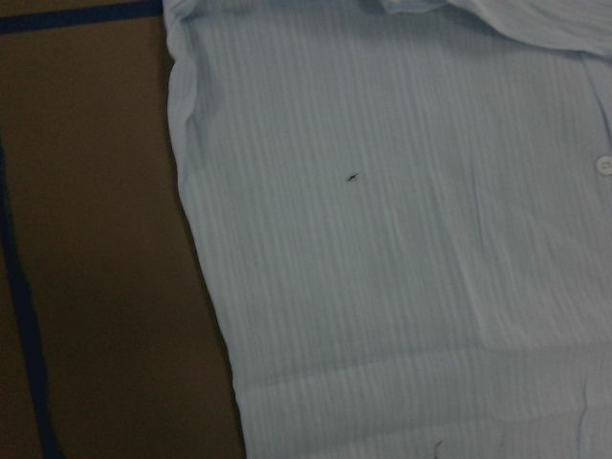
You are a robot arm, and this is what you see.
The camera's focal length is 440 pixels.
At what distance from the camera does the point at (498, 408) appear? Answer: 26.3cm
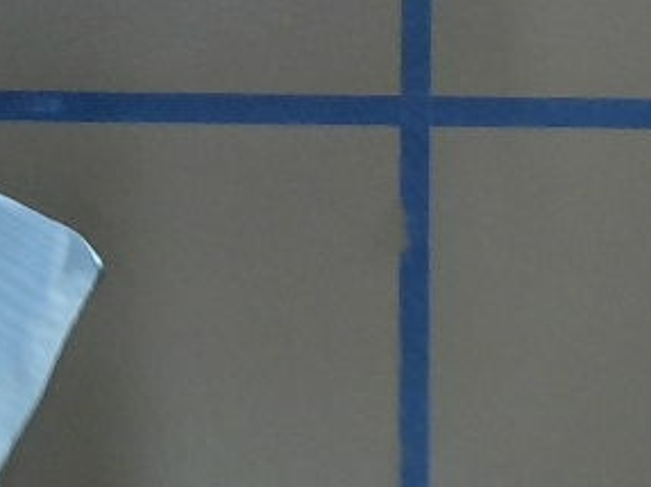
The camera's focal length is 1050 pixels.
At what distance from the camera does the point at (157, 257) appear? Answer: 34.2cm
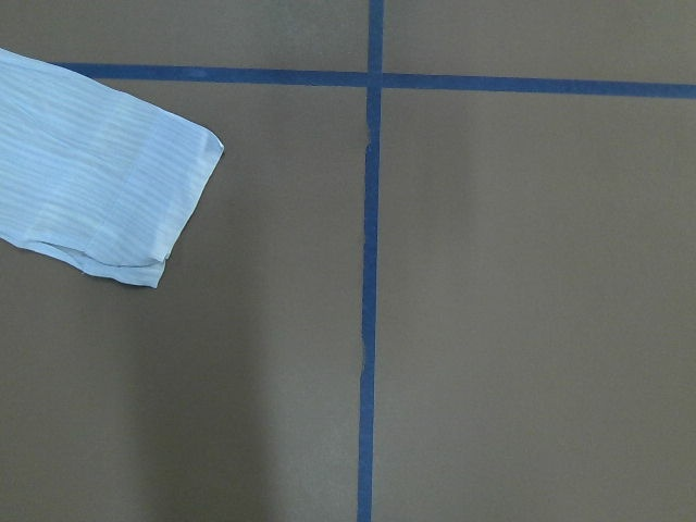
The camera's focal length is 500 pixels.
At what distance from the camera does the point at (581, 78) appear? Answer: 35.9cm
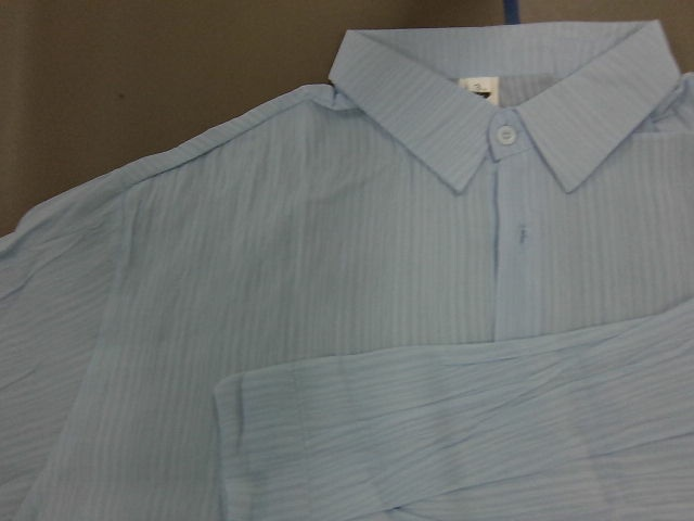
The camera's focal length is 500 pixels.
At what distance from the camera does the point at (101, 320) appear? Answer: 31.6cm
